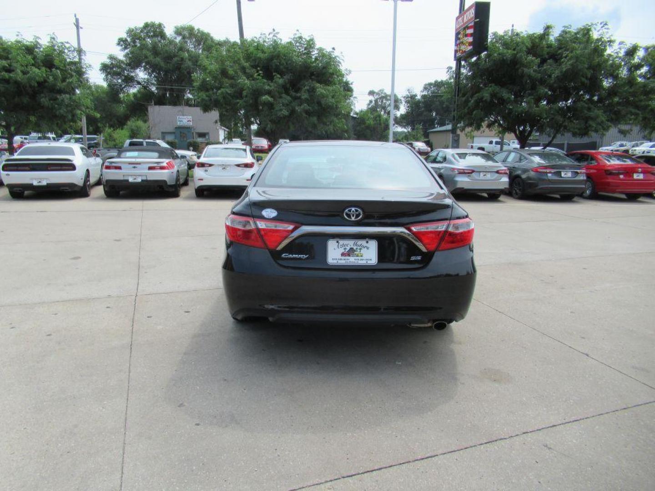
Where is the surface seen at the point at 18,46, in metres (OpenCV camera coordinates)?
(-10.08, -6.50, 15.85)

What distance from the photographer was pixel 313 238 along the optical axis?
10.2ft

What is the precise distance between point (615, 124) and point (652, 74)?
2050mm

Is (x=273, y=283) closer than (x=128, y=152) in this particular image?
Yes

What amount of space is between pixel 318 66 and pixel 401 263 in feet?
56.6

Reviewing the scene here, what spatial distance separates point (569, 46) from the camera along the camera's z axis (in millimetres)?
17078

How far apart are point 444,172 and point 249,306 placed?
451 inches

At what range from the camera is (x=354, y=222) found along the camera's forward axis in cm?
308

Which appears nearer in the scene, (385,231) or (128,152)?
(385,231)

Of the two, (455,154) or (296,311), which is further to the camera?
(455,154)

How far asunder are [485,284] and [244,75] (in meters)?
15.6

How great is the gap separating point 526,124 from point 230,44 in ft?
40.3

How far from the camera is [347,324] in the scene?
3.18m

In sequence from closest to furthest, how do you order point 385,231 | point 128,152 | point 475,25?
point 385,231 → point 128,152 → point 475,25

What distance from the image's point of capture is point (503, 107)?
18.0m

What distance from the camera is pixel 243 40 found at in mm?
20422

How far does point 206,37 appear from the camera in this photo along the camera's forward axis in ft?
186

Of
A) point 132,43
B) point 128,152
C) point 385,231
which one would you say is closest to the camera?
point 385,231

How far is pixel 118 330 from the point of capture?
402 cm

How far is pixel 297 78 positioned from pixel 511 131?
28.2 ft

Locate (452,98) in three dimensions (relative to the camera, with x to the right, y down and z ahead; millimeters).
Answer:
(5016, -5912, 19531)

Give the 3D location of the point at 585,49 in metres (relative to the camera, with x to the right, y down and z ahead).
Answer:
(8.63, -6.56, 16.28)

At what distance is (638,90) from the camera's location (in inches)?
670
